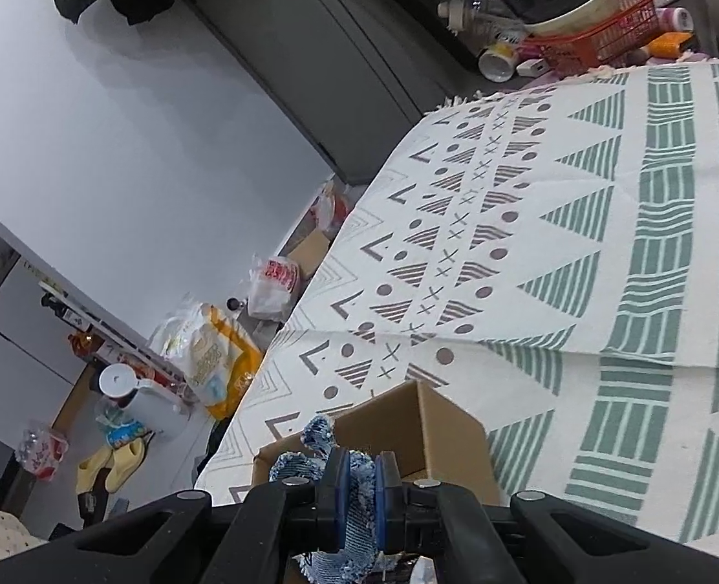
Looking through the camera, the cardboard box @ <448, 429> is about 27 centimetres away.
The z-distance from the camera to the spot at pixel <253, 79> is 155 centimetres.
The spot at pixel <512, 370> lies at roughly 35 centimetres from the camera.
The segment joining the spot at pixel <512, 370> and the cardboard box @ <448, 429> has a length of 10 centimetres.
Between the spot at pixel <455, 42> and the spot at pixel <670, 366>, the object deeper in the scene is the spot at pixel <455, 42>.
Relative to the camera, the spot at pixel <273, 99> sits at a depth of 161 centimetres.
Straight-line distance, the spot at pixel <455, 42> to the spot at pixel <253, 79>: 101 centimetres.
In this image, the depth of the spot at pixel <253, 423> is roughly 51 centimetres.
